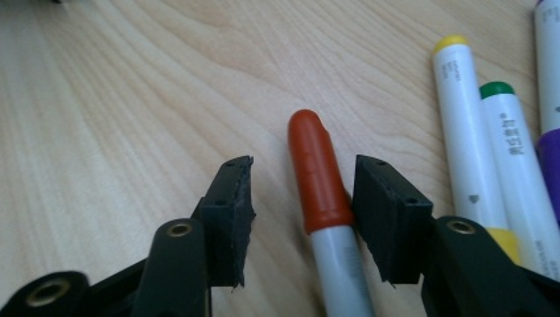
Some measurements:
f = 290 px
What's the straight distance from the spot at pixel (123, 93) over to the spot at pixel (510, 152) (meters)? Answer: 0.162 meters
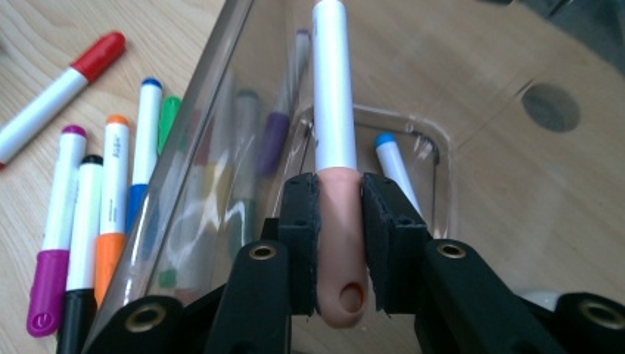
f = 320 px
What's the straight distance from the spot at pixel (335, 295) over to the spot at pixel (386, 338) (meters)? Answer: 0.133 meters
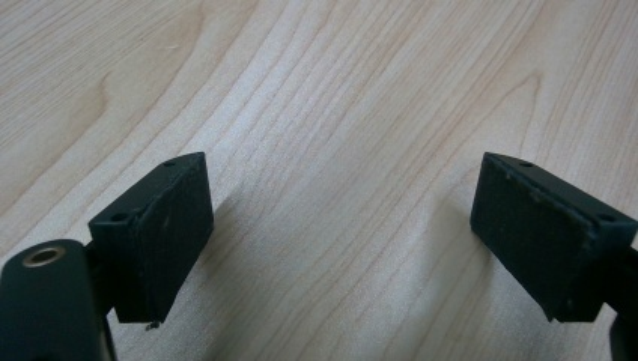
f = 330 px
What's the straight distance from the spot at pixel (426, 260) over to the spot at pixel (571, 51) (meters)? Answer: 0.107 meters
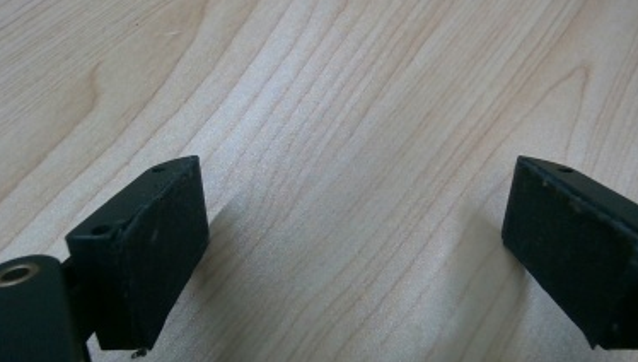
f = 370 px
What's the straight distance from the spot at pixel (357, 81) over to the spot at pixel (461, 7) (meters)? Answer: 0.052 meters
